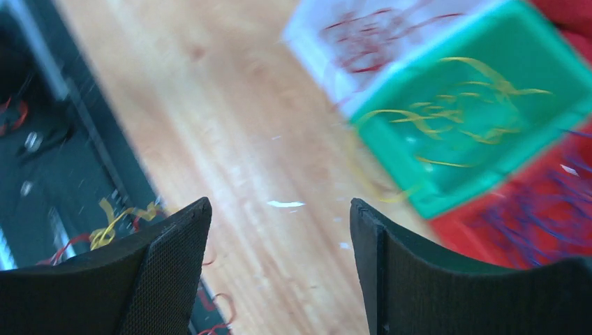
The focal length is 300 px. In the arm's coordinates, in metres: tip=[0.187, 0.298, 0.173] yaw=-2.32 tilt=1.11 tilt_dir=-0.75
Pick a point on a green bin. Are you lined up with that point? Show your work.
Green bin: pixel (419, 188)
Where the gripper would land if lowered straight down: (288, 223)
Gap right in the image ≈ 0.120 m
Gap up in the image ≈ 0.030 m
Image right, in the arm's axes = (cos(yaw), sin(yaw)) = (cos(-2.32), sin(-2.32)) = (-0.681, -0.732)
Image up, in the arm's axes = (-sin(yaw), cos(yaw)) = (0.732, -0.681)
Move = gap right × image right + gap up × image up = 0.120 × (-0.681, -0.732) + 0.030 × (0.732, -0.681) = (-0.060, -0.108) m
Goal = tip + move = (0.187, 0.298) + (-0.060, -0.108) = (0.127, 0.190) m
Distance to move = √((-0.060)² + (-0.108)²) = 0.124 m
Lined up (within 0.02 m)? 0.124 ≥ 0.02, so no
